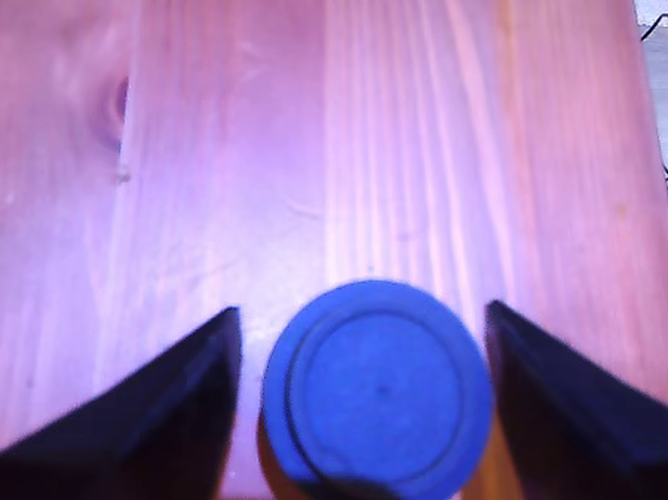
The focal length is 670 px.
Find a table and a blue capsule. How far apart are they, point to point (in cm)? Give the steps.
Table: pixel (152, 112), depth: about 15.8 cm
Blue capsule: pixel (377, 398), depth: about 10.3 cm
Difference in the image plane: about 6.9 cm
Depth difference = 15.8 - 10.3 = 5.5 cm
Distance = sqrt(difference in the image plane^2 + depth difference^2) = sqrt(6.9^2 + 5.5^2) = 8.8 cm
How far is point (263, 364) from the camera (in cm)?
14.2
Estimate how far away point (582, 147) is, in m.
0.170
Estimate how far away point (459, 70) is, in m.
0.173
